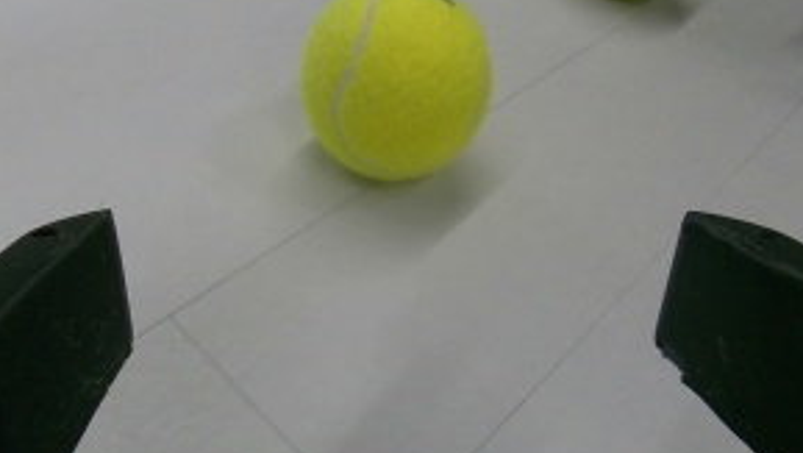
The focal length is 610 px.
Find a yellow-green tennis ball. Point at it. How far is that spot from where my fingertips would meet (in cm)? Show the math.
Where the fingertips would meet: pixel (382, 265), depth ≈ 10.8 cm
Yellow-green tennis ball: pixel (398, 81), depth ≈ 18.1 cm
Ahead = object depth − fingertip depth = 18.1 − 10.8 = 7.3 cm
Right of the fingertips ≈ 0.8 cm
Down from the fingertips ≈ -5.9 cm
Total distance = √(ahead² + right² + down²) = √(7.3² + 0.8² + (-5.9)²) = 9.4 cm
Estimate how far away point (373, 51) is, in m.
0.181
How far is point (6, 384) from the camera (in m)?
0.067
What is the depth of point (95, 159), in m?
0.225
